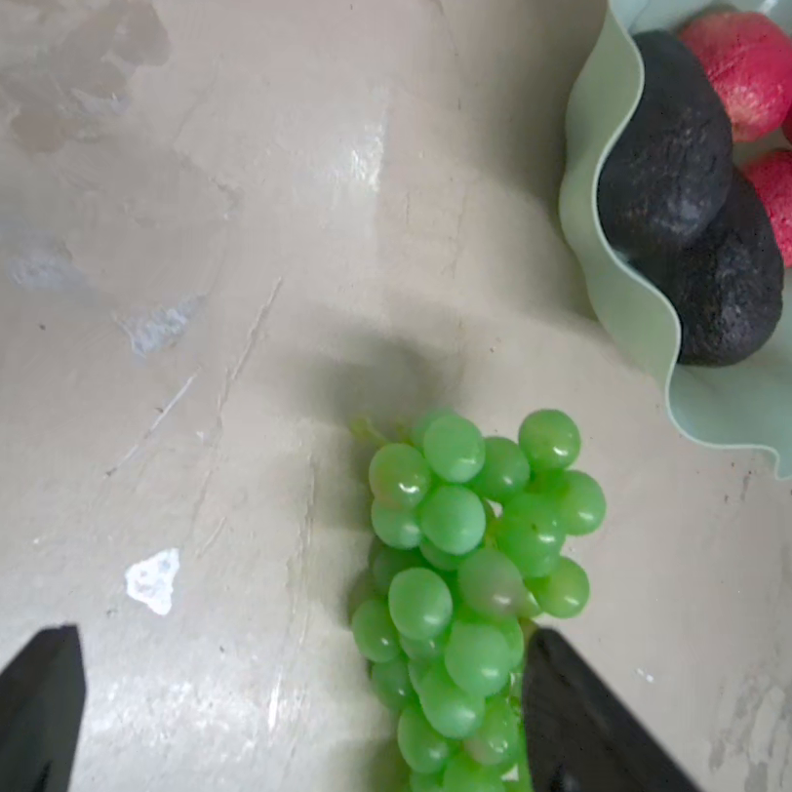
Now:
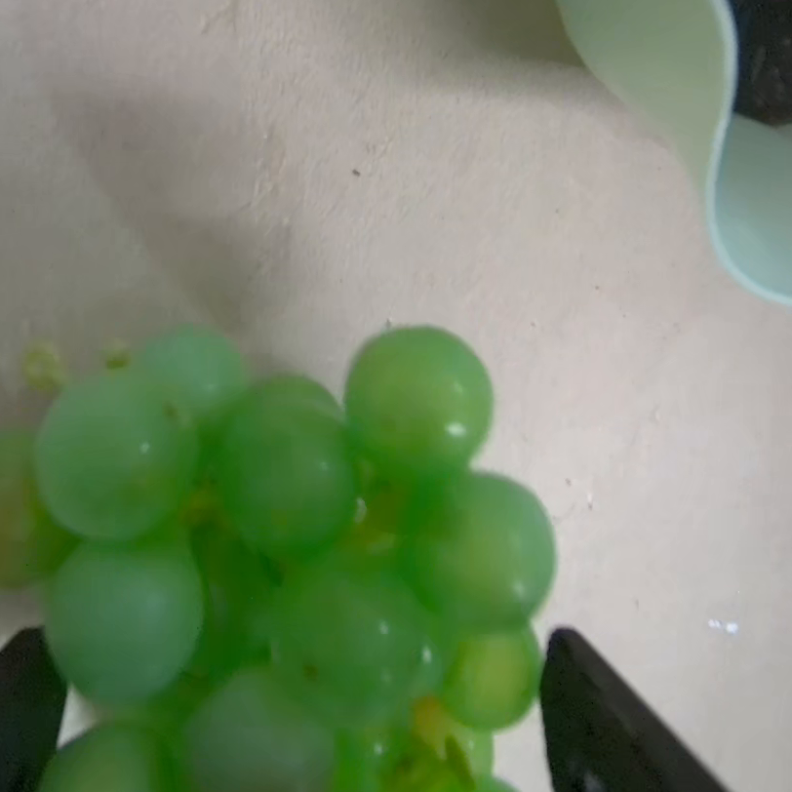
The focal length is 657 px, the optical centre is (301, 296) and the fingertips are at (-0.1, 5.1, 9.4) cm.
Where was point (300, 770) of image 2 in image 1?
[517, 577]
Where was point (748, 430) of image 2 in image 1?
[663, 547]
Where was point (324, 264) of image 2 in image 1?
[473, 392]
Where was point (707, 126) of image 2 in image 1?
[667, 359]
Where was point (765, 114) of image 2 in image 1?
[686, 358]
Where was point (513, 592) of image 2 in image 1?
[584, 518]
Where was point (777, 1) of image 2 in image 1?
[693, 307]
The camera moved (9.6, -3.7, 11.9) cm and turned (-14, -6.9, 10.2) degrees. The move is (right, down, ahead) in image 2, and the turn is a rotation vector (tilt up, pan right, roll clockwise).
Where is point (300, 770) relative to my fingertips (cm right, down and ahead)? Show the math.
Same point in image 1: (517, 577)
Lens distortion: small
Corrected for the turn = (517, 577) rotated by (14, 6.9, -10.2) degrees = (624, 364)
Shift in y = 364 - 770 = -406 px
Pixels from centre = 364 - 296 = 68 px
Depth = (focal length · move down - pixels from centre · move ahead) / shift = (657 · (-3.7) - 68 · 11.9) / (-406) = (-2430.9 - 809.2) / (-406) = -3240.1 / (-406) = 8.0 cm
Right of the camera ≈ 0.0 cm
Down from the camera ≈ 5.4 cm
From the fingertips = (right, down, depth) - fingertips = (0.0, 5.4, 8.0) - (-0.1, 5.1, 9.4) = (0.1, 0.3, -1.4) cm
Between the fingers? yes
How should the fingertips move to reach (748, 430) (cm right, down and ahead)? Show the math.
Same point in image 1: (663, 547)
Lens distortion: small, but non-square pixels can throw off triangulation
Depth ≈ 19.6 cm
Right of the camera ≈ 13.4 cm
Down from the camera ≈ 3.8 cm
From the fingertips = (right, down, depth) - fingertips = (13.4, 3.8, 19.6) - (-0.1, 5.1, 9.4) = (13.5, -1.3, 10.2) cm
Between the fingers? no
